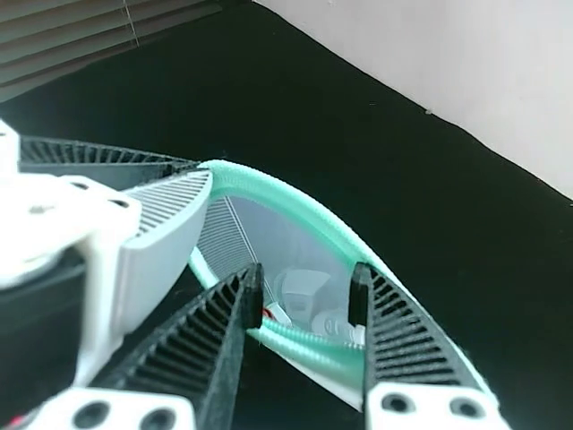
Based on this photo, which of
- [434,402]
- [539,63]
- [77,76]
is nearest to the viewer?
[434,402]

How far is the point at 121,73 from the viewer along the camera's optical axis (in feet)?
1.713

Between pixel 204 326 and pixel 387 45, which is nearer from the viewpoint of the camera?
pixel 204 326

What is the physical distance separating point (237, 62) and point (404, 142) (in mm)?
248

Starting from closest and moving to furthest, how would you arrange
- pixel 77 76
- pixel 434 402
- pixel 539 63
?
pixel 434 402 < pixel 539 63 < pixel 77 76

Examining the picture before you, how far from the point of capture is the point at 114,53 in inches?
21.79

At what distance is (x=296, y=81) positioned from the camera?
522mm

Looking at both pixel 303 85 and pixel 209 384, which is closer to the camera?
pixel 209 384

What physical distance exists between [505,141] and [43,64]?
0.570 metres

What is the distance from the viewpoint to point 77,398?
0.076 m

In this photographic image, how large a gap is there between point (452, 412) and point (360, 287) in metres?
0.052

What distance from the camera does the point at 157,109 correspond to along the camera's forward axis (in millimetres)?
483

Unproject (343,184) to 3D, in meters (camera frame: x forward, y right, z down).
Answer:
(0.429, 0.050, -0.032)

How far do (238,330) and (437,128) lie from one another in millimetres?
430

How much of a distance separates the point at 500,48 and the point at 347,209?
0.698ft

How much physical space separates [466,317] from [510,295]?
0.047 m

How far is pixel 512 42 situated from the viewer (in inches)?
14.89

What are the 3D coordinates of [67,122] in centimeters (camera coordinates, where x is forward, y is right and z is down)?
(46.4, -26.2, -10.6)

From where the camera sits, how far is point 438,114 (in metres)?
0.499

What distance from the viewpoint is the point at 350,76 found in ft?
1.744

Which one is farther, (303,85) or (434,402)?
(303,85)

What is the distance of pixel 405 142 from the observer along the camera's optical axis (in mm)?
464

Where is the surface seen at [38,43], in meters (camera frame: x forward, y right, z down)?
(0.498, -0.319, -0.212)
